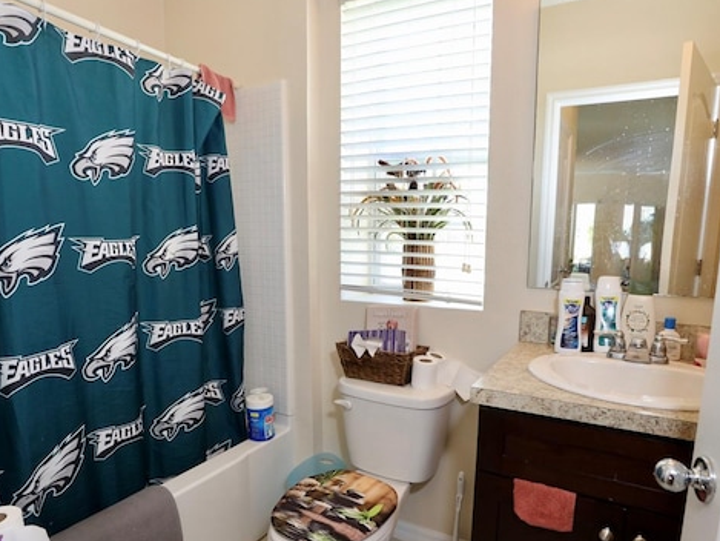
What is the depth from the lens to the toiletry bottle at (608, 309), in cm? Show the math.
Opposite edges: (608, 276), (607, 353)
Physical size parallel to the image plane ≈ 22.7 cm
Apparent size = √((608 - 607)² + (353 - 276)²) = 77 px
Focal length ≈ 500 px
Distance from the camera = focal length × physical size / apparent size = 500 × 22.7 / 77 = 147.4 cm
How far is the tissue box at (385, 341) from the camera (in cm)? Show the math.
Opposite edges: (347, 340), (408, 340)
Physical size parallel to the image plane ≈ 22.3 cm
Apparent size = 408 - 347 = 61 px
Distance from the camera = focal length × physical size / apparent size = 500 × 22.3 / 61 = 182.8 cm
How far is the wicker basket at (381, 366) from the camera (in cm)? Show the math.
Opposite edges: (335, 345), (427, 350)
Physical size parallel to the image plane ≈ 31.8 cm
Apparent size = √((427 - 335)² + (350 - 345)²) = 92 px
Distance from the camera = focal length × physical size / apparent size = 500 × 31.8 / 92 = 172.8 cm
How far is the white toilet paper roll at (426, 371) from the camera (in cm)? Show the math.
Opposite edges: (428, 353), (428, 388)
Physical size parallel to the image plane ≈ 12.0 cm
Apparent size = 388 - 353 = 35 px
Distance from the camera = focal length × physical size / apparent size = 500 × 12.0 / 35 = 171.4 cm
